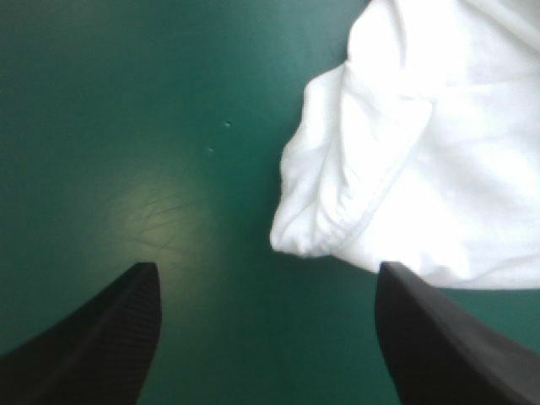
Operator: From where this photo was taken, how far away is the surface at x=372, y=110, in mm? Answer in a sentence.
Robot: The distance between the lens and the surface at x=372, y=110 is 167 millimetres.
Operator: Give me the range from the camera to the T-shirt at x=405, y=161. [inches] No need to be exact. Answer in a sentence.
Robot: Looking through the camera, the T-shirt at x=405, y=161 is about 7 inches away.
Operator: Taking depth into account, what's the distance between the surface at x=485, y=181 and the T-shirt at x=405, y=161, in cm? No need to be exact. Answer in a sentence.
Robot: The segment joining the surface at x=485, y=181 and the T-shirt at x=405, y=161 has a length of 3 centimetres.
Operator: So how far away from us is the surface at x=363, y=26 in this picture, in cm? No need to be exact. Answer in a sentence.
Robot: In this image, the depth of the surface at x=363, y=26 is roughly 17 centimetres.
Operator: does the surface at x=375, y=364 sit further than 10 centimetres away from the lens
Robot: yes
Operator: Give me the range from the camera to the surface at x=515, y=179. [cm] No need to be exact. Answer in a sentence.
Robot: In camera coordinates, the surface at x=515, y=179 has a depth of 17 centimetres.
